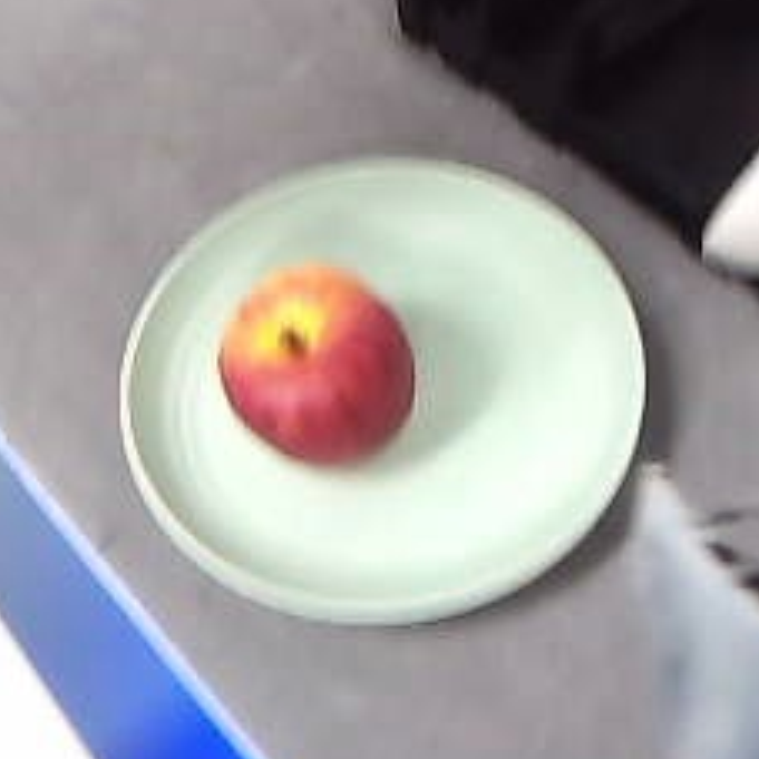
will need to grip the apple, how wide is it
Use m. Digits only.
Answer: 0.074
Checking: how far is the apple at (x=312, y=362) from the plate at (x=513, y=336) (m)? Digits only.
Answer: 0.102
